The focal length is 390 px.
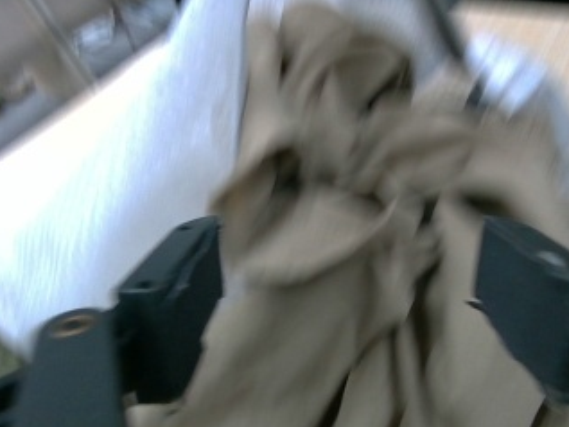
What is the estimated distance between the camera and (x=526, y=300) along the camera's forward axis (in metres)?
0.074

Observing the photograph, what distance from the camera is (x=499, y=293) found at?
0.084 metres

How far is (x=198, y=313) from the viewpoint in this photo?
0.277 ft

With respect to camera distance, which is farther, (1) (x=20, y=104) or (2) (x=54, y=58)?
(1) (x=20, y=104)

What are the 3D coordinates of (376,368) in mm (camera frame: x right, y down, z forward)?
(48, 81, 198)

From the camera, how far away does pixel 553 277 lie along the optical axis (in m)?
0.067

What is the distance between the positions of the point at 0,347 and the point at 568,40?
1.701 ft

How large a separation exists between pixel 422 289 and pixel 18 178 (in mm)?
399

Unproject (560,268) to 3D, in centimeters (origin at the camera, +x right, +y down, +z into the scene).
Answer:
(5.1, 1.0, 6.8)

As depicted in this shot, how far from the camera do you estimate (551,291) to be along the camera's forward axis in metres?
0.067

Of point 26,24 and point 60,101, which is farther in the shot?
point 60,101

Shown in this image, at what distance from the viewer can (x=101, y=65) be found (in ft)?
5.862

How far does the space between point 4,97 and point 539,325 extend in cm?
234.3

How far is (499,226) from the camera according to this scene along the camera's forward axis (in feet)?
0.285

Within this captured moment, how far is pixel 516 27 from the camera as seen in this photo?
15.44 inches

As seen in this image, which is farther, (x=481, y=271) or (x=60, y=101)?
(x=60, y=101)

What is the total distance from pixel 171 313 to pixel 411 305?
167 millimetres

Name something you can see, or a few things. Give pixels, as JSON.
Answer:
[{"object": "tan cloth", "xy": [341, 234]}]
